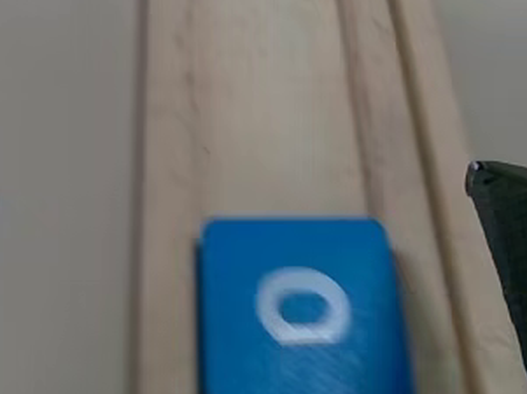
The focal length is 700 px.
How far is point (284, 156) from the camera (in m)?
0.128
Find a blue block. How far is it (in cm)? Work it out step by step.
Pixel: (302, 333)
Endpoints: (200, 316), (401, 314)
Size in pixels = √((401 − 200)² + (316 − 314)²) = 201 px
Real size ≈ 3.2 cm
Distance from the camera = focal length × real size ÷ size in pixels = 700 × 3.2 ÷ 201 = 11.1 cm
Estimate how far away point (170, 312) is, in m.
0.112
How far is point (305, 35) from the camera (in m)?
0.143
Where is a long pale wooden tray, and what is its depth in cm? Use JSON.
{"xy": [298, 83], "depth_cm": 13.7}
